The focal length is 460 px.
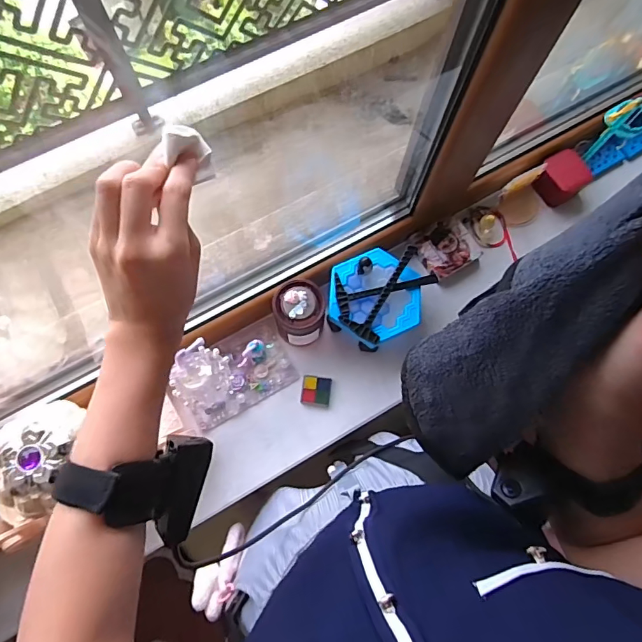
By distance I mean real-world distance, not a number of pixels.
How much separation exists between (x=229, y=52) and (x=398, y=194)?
3.151 feet

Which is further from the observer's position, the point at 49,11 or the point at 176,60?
the point at 176,60

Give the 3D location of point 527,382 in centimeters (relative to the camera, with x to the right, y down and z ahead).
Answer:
(10.1, 3.0, 22.4)

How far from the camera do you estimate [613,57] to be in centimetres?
66.2

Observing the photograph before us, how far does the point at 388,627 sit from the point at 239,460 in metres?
0.392

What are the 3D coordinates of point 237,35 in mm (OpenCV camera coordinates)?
(-235, -801, 1276)

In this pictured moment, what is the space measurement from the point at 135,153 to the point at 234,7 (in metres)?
0.504

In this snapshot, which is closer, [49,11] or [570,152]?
[570,152]

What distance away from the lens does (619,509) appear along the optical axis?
291 millimetres

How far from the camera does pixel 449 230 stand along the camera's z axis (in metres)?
0.675

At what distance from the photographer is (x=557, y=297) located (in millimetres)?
197

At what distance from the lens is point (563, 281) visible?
0.194m

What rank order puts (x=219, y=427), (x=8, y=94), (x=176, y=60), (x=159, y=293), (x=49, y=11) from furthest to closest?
(x=176, y=60) → (x=8, y=94) → (x=49, y=11) → (x=219, y=427) → (x=159, y=293)

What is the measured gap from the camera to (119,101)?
125.2 centimetres

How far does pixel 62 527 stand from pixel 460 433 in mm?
237

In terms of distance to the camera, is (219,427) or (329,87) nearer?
(219,427)

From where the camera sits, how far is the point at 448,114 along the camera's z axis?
0.468 metres

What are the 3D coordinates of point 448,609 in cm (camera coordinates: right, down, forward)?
(6.6, 15.1, 23.7)

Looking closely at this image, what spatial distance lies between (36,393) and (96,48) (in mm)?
945

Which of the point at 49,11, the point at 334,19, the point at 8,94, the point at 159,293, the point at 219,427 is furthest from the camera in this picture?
the point at 334,19

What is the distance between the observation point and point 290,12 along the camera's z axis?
1292 mm

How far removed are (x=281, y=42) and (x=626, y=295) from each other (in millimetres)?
1440

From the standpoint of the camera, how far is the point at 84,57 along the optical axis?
1123 millimetres
